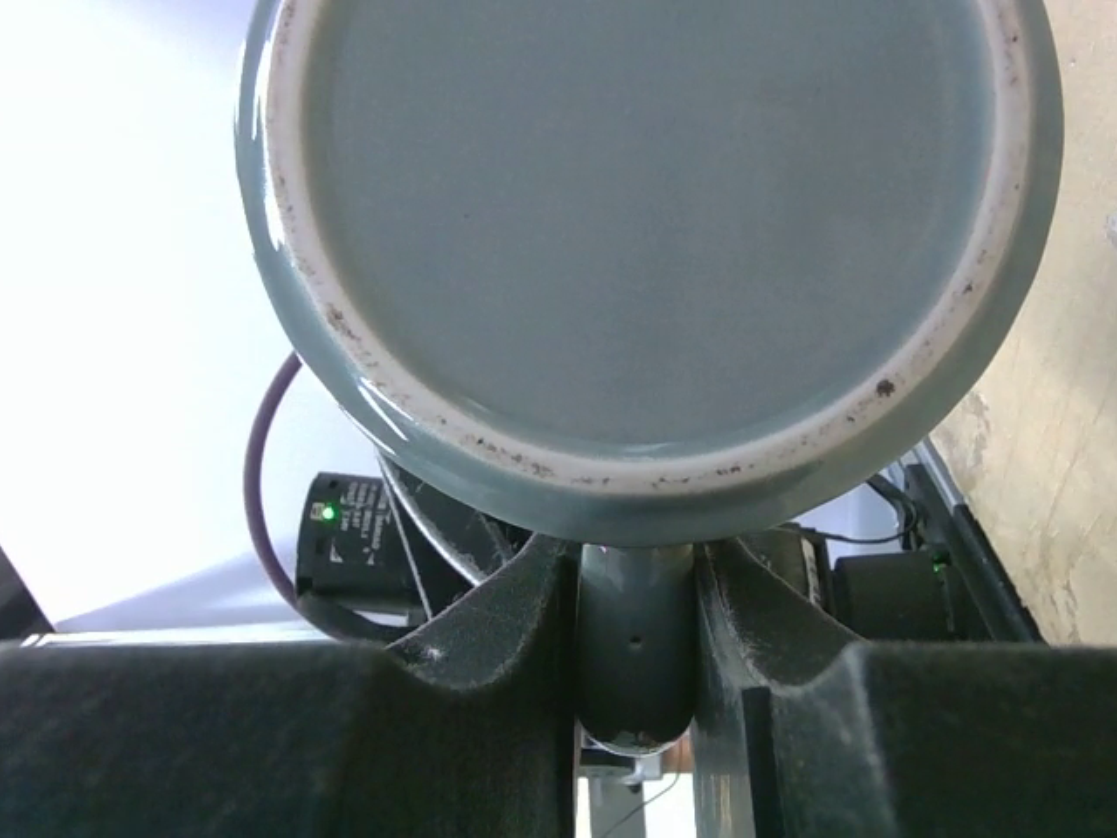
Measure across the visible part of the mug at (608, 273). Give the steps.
True size ≈ 9.6 cm
Edge pixels: (260, 273), (1034, 273)
Size in the image = 1034 - 260 = 774 px
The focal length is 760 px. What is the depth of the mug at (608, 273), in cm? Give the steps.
Distance from the camera = focal length * true size / size in the image = 760 * 9.6 / 774 = 9.4 cm
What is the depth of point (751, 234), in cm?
9.4
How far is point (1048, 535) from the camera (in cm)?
31.6
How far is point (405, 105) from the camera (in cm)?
9.4
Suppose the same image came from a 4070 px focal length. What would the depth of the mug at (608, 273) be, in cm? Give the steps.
Distance from the camera = focal length * true size / size in the image = 4070 * 9.6 / 774 = 50.5 cm
